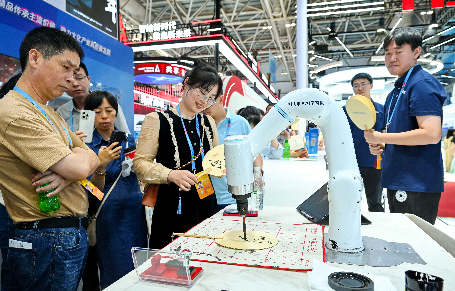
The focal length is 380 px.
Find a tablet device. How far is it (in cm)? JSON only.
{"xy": [320, 207], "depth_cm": 158.8}
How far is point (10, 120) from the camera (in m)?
1.308
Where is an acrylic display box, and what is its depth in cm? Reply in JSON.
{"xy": [165, 266], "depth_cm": 106.3}
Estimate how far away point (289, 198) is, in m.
2.208
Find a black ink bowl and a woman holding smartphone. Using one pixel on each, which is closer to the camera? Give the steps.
Black ink bowl: pixel (350, 282), depth ≈ 100.3 cm
Woman holding smartphone: pixel (120, 198), depth ≈ 218.2 cm
Comparison: 100.3 < 218.2
Answer: black ink bowl
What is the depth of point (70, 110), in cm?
247.7
